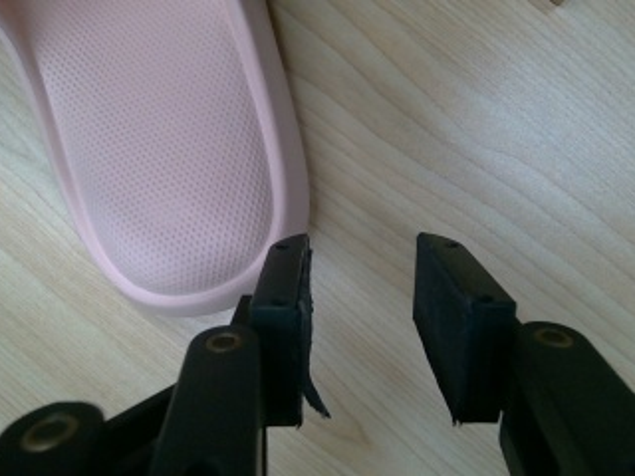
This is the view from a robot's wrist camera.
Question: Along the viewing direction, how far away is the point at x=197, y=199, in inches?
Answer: approximately 5.7 inches

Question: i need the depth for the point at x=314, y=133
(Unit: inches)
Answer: approximately 6.9 inches

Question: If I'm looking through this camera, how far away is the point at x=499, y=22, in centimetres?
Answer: approximately 17.1 centimetres

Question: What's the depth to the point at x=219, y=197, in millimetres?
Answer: approximately 145 millimetres

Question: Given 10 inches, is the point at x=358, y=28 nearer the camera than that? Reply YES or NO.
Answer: YES

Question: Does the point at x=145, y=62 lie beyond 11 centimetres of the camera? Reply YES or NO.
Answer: YES

